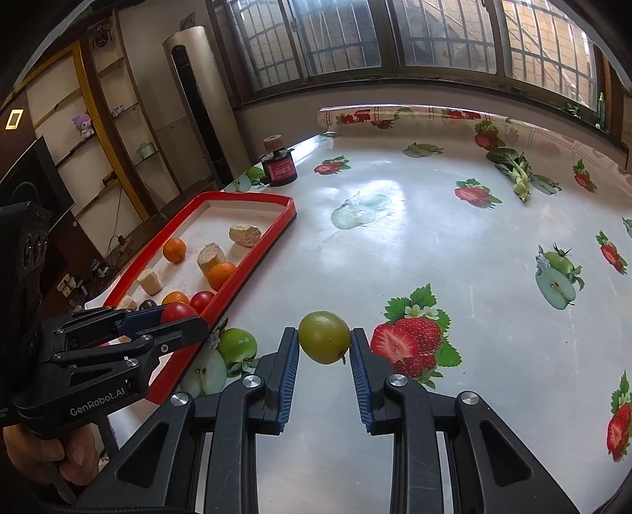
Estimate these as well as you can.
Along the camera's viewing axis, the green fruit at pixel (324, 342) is 11.2cm out.
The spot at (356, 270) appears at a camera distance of 24.4cm.
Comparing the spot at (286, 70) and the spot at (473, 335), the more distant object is the spot at (286, 70).
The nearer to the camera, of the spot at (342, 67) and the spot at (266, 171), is the spot at (266, 171).
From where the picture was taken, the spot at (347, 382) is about 16.9cm away.
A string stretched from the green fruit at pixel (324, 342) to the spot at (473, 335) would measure 13.6cm.
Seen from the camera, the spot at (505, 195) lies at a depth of 28.3cm.
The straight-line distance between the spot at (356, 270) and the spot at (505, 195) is 27.5cm.
